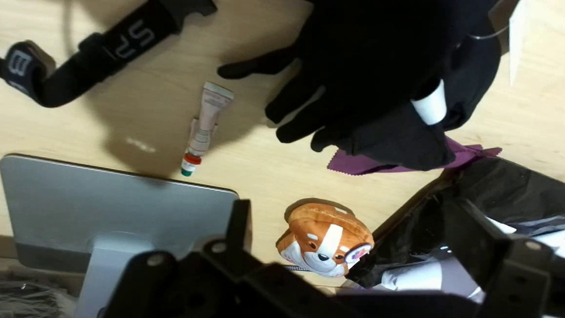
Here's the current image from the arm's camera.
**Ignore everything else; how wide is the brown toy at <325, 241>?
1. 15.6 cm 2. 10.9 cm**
2

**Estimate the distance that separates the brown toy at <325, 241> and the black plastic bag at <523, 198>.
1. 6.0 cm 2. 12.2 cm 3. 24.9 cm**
3

